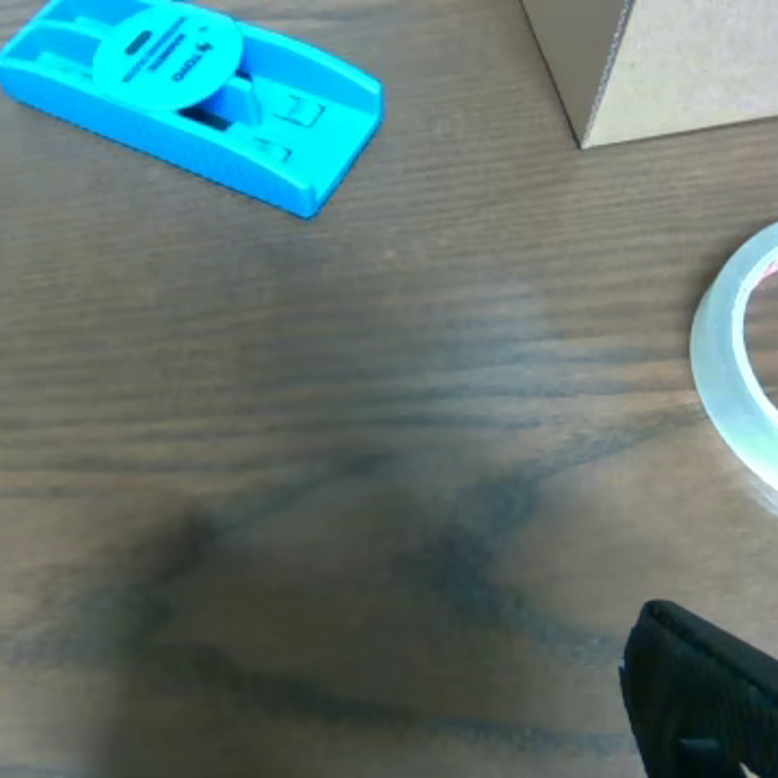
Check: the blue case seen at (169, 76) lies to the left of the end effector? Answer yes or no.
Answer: yes
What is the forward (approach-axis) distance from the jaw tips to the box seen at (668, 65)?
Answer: approximately 16.4 cm
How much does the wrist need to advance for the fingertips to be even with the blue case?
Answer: approximately 18.8 cm
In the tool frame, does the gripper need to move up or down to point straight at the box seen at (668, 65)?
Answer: up
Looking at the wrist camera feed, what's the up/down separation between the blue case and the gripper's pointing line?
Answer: 6.3 cm up
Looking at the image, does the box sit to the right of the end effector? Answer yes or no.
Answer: yes
